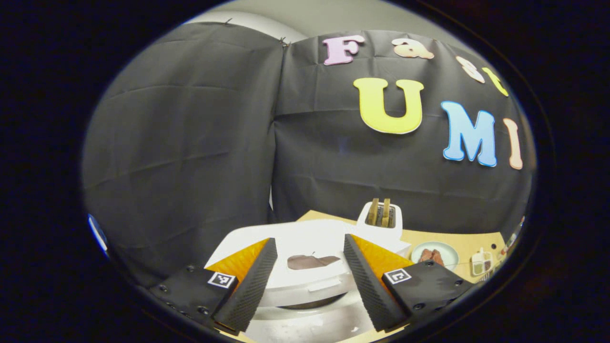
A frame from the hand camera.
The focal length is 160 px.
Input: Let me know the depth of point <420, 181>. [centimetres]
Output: 50.6
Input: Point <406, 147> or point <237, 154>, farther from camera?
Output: point <237, 154>
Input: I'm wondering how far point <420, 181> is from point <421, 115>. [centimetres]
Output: 31.7
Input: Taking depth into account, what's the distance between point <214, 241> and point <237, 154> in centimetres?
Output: 51.2
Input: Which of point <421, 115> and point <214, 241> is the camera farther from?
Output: point <214, 241>
